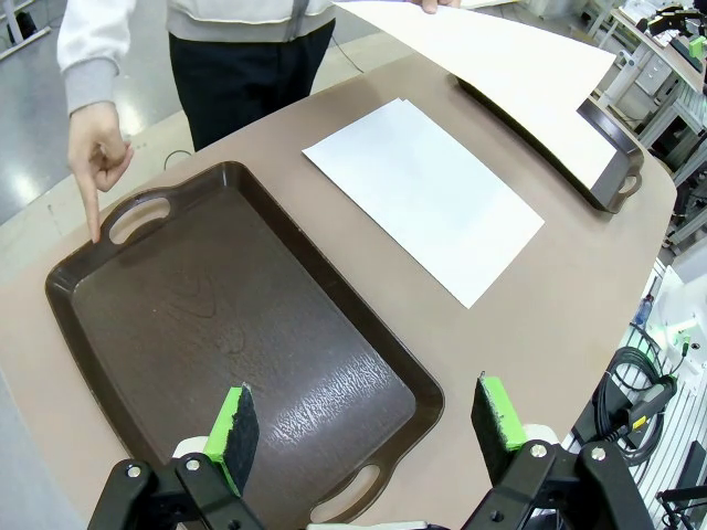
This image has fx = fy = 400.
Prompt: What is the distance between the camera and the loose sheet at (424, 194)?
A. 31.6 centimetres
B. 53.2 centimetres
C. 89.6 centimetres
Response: B

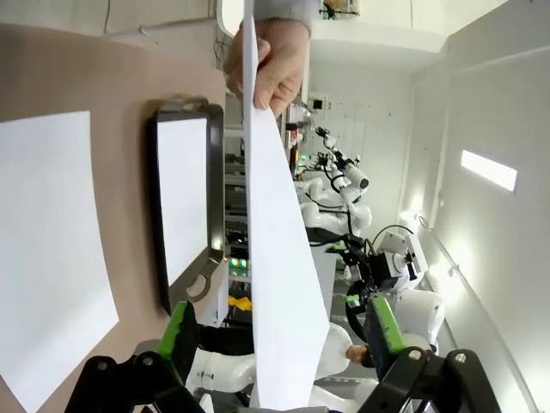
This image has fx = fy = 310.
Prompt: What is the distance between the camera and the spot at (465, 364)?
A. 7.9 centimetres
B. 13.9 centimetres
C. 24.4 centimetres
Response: A

